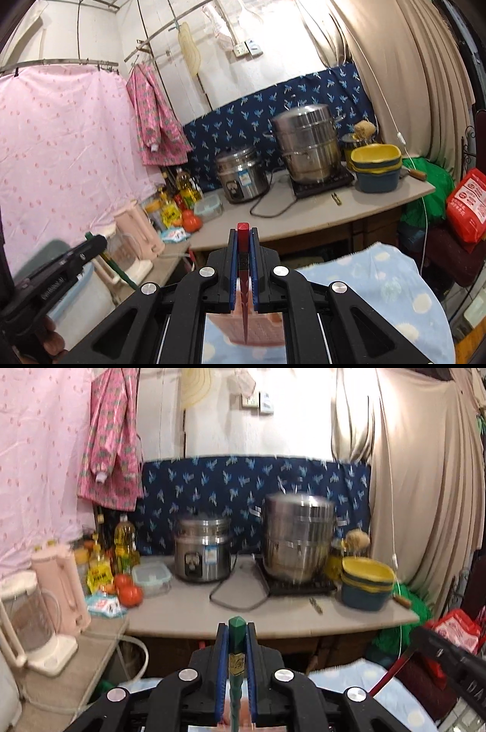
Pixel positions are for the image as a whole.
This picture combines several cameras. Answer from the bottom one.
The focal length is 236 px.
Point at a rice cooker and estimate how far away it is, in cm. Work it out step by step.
Location: (203, 557)
Endpoints: (174, 548), (229, 548)
Apparent span = 229 - 174 = 55 px
Physical span ≈ 22.4 cm
Depth = focal length × physical span / apparent span = 236 × 22.4 / 55 = 96.1 cm
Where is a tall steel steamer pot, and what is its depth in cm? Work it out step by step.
Location: (299, 538)
Endpoints: (289, 581), (295, 493)
Apparent span = √((295 - 289)² + (581 - 493)²) = 88 px
Physical span ≈ 32.6 cm
Depth = focal length × physical span / apparent span = 236 × 32.6 / 88 = 87.4 cm
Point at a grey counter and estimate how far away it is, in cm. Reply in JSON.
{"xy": [274, 618], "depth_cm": 74.5}
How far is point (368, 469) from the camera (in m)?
1.030
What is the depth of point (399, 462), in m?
0.856
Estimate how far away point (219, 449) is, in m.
1.107
